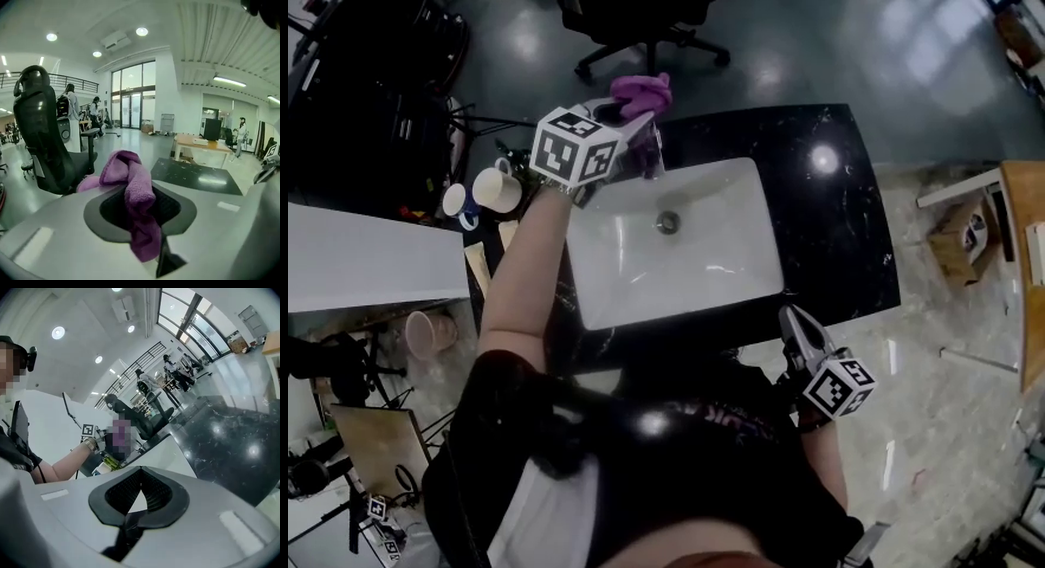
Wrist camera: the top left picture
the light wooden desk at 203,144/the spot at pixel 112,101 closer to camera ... the light wooden desk at 203,144
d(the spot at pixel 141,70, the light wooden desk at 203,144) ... 16 ft
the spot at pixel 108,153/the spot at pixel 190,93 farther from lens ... the spot at pixel 190,93
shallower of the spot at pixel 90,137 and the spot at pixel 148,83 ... the spot at pixel 90,137
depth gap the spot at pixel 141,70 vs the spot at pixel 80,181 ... 11 ft
